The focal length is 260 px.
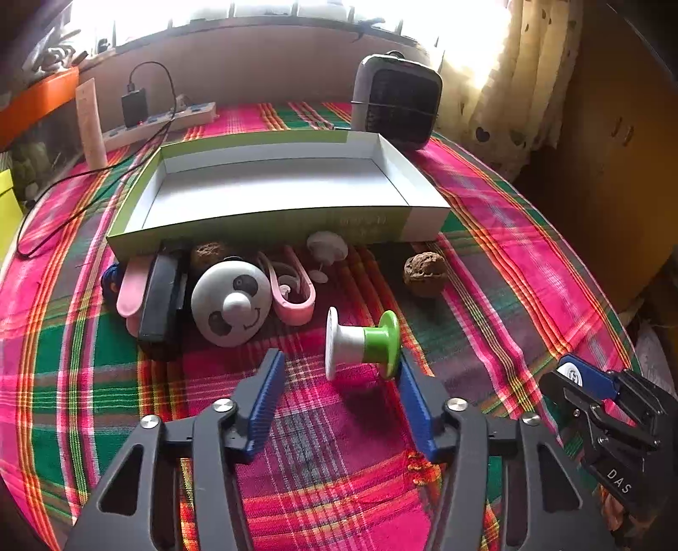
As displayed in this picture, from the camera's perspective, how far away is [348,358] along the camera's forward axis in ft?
0.352

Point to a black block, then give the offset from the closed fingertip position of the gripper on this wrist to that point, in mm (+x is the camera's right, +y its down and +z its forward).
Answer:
(159,293), offset (-91, -32, -21)

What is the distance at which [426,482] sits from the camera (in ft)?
0.313

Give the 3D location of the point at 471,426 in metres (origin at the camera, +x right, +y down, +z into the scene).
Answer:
(0.041, 0.042, 0.064)

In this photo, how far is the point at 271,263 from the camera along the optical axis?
0.144m

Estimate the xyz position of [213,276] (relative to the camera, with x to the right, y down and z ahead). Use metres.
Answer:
(-0.062, -0.005, 0.119)

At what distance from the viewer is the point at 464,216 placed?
24.2 cm

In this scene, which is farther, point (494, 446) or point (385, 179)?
point (385, 179)

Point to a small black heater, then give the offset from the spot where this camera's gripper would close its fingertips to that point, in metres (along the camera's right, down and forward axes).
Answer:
(396, 105), offset (0.073, -0.265, 0.136)

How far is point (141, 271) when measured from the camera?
117mm

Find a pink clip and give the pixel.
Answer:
(292,288)

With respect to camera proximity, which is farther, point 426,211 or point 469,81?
point 469,81

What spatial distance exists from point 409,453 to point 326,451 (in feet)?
0.132

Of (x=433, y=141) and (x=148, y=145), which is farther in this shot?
(x=433, y=141)

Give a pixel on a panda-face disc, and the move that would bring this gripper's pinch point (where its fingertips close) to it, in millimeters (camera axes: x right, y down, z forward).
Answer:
(231, 303), offset (-51, -27, -14)

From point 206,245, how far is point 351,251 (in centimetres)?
9.7

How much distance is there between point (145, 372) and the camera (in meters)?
0.107

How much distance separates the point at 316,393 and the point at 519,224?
1.004 feet

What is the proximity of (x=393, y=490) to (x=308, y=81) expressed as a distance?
2.234 feet

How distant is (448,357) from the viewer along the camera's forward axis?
141 millimetres

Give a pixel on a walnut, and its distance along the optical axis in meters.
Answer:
(425, 274), 0.148 meters

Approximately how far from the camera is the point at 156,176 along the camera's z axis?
18.8 centimetres
